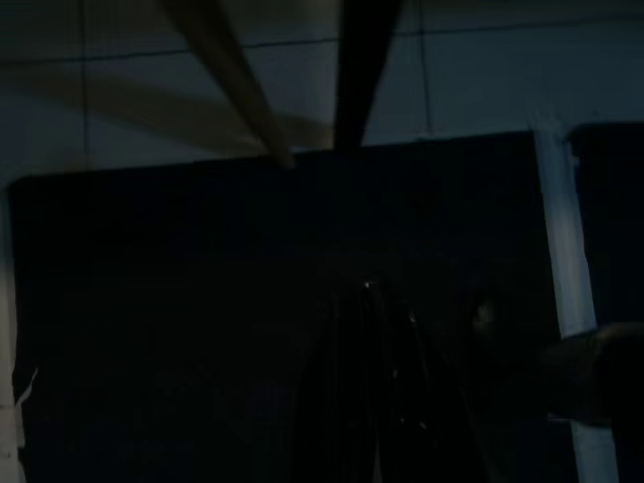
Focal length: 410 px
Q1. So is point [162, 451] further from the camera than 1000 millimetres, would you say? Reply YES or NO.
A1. NO

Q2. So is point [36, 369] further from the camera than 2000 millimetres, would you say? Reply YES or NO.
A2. NO

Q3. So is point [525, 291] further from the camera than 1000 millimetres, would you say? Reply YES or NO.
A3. NO

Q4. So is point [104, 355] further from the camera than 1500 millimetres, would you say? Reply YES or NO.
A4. NO

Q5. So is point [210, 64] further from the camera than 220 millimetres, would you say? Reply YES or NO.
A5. YES

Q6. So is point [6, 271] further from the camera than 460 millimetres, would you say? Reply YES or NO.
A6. YES

